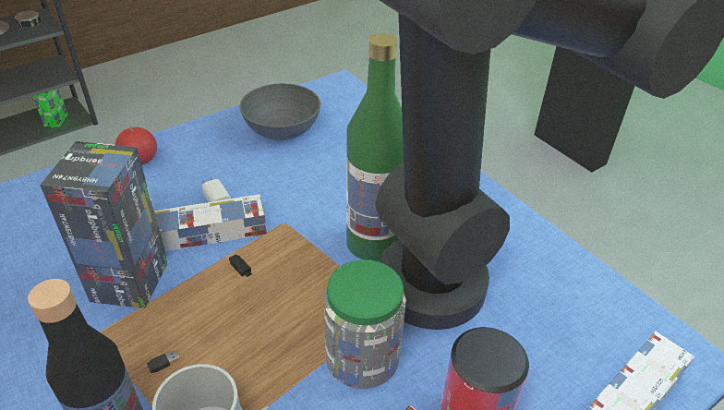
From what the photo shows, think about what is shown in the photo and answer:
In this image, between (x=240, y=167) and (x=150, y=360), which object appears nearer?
(x=150, y=360)

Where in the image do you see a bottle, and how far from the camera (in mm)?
[83, 363], 510 mm

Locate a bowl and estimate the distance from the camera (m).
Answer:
[280,110], 1.070 m

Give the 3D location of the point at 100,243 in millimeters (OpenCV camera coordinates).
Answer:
(-290, 42, 685)

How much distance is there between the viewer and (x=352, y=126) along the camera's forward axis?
2.338 feet

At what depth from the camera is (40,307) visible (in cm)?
46.7

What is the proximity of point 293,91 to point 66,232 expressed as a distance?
49.1 centimetres

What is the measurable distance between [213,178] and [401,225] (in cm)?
37.9

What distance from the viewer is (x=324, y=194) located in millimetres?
924

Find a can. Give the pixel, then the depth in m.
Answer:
(483, 379), 0.566 m

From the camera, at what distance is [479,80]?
0.54m

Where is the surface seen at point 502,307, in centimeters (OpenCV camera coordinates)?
(17.6, 12.9, 76.9)

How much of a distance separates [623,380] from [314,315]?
0.35 m

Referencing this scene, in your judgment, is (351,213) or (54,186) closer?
(54,186)

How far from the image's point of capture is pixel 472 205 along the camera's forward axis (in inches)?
25.45

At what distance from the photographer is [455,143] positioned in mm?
581

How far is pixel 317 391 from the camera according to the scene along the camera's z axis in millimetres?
676

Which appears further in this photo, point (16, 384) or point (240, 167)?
point (240, 167)

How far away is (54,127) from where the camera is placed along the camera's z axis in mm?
2587

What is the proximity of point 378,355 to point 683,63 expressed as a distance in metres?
0.41

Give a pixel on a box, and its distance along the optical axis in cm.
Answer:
(211, 223), 81.8 cm
